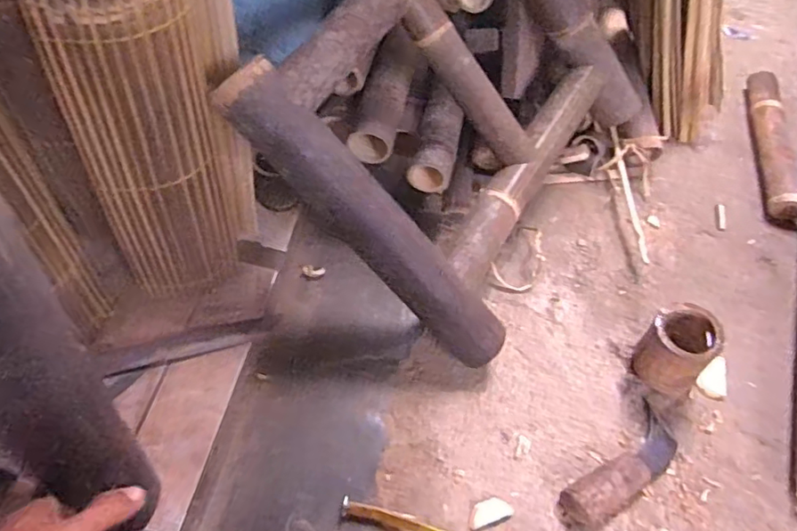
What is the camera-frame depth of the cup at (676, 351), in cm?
79.3
